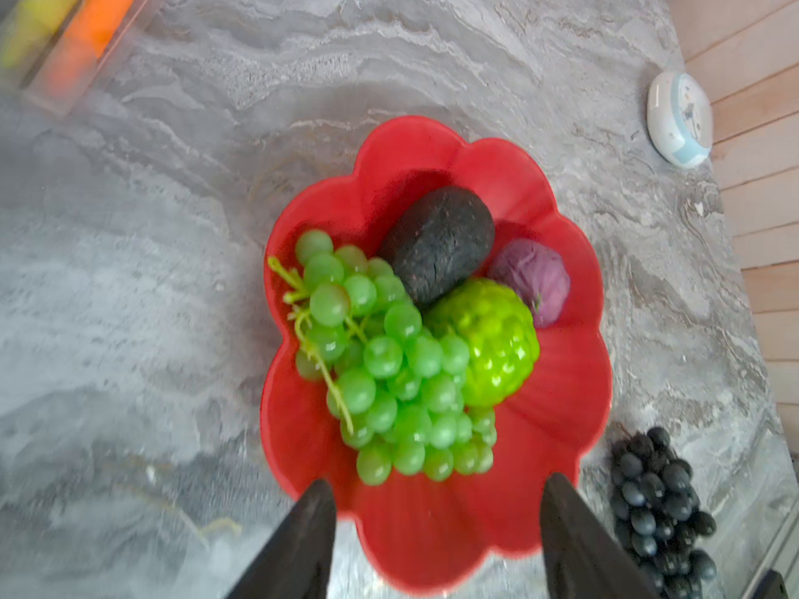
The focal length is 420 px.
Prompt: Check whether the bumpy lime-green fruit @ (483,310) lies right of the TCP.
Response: yes

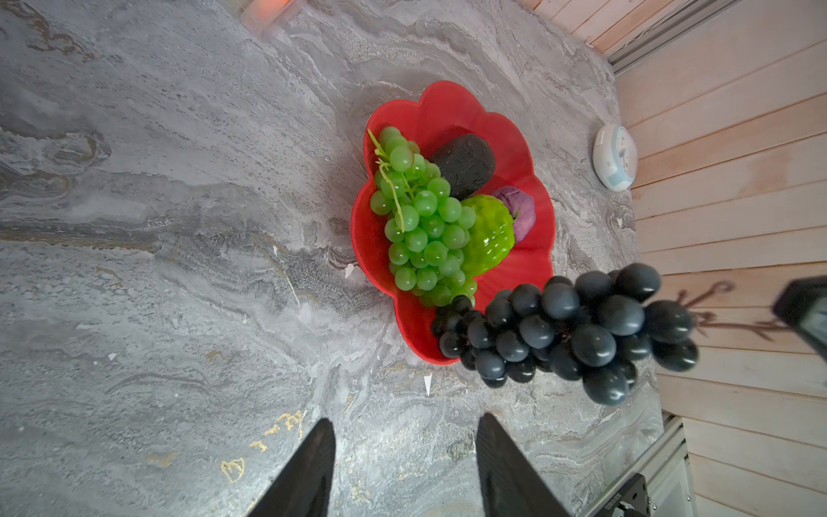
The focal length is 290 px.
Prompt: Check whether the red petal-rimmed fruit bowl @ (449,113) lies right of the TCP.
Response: yes

